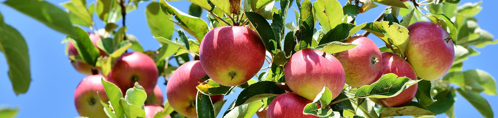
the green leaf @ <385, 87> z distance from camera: 25.0in
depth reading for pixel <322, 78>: 24.1in
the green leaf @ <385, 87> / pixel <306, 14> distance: 4.7in
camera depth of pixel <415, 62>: 30.6in
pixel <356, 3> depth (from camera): 31.5in
